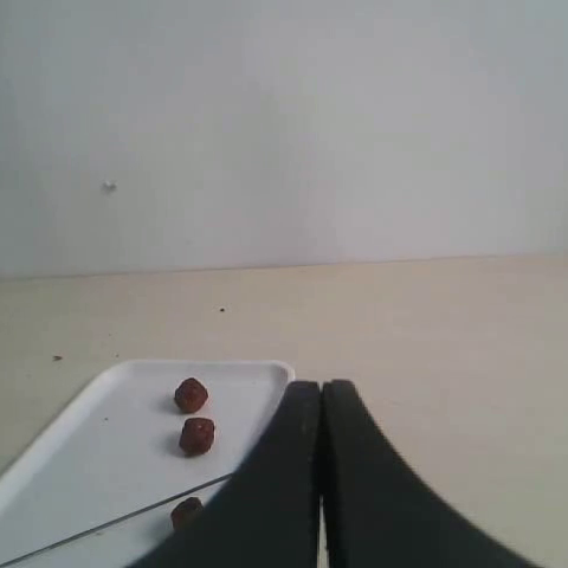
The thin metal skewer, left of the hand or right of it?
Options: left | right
left
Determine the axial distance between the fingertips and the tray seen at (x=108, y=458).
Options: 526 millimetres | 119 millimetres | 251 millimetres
251 millimetres
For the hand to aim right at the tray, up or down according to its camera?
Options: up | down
down
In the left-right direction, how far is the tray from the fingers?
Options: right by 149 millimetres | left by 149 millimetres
left by 149 millimetres
